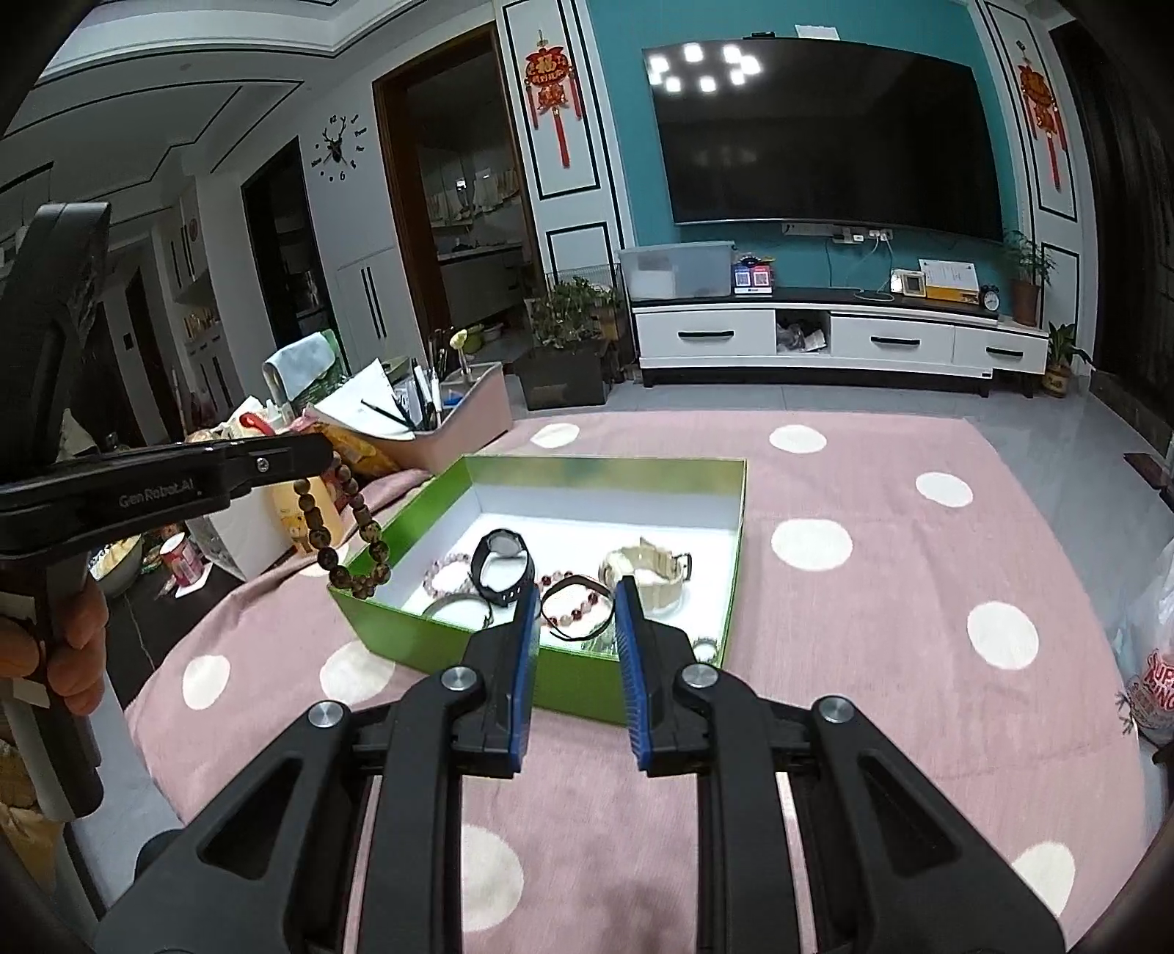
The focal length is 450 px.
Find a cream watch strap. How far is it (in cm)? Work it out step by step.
Pixel: (674, 568)
Edge pixels: (603, 560), (682, 588)
Size in pixels = √((682 − 603)² + (588 − 560)²) = 84 px
Physical size ≈ 6.0 cm
Distance from the camera = focal length × physical size / size in pixels = 450 × 6.0 / 84 = 32.1 cm
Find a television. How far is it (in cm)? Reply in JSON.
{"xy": [772, 130], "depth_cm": 142.7}
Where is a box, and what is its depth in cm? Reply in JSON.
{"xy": [687, 269], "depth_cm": 167.4}
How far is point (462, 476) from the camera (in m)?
0.449
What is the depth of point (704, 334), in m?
1.784
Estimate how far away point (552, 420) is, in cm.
68.1
